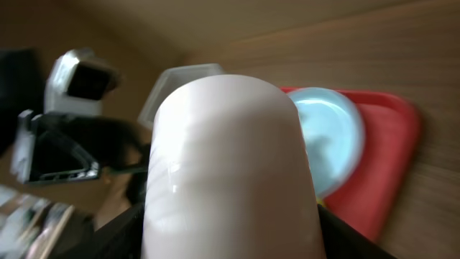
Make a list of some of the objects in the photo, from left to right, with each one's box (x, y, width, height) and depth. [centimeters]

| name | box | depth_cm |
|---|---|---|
| clear plastic container | [138, 63, 86, 67] | 73.3 |
| light blue plate | [288, 88, 76, 110] | 33.5 |
| red tray | [324, 91, 96, 151] | 27.0 |

